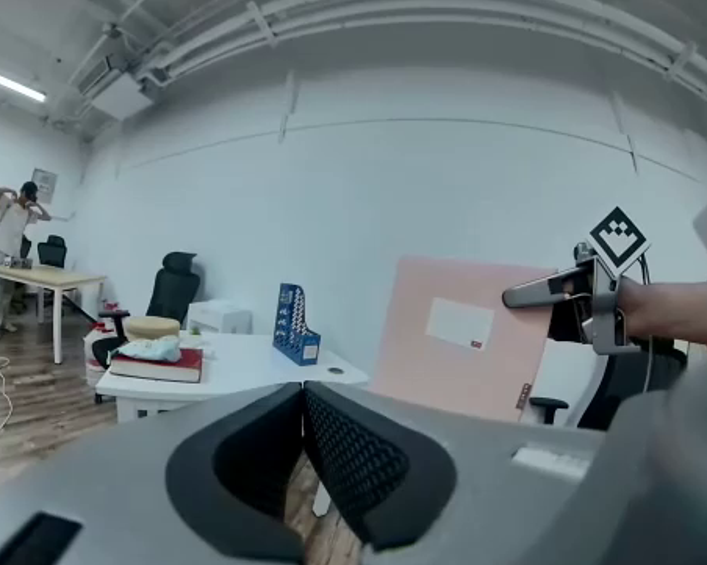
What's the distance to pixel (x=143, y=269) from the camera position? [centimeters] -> 181 centimetres.
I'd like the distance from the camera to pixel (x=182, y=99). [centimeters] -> 178 centimetres.
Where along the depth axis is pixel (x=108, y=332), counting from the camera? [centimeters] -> 121 centimetres.
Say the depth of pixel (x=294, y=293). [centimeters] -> 113 centimetres.
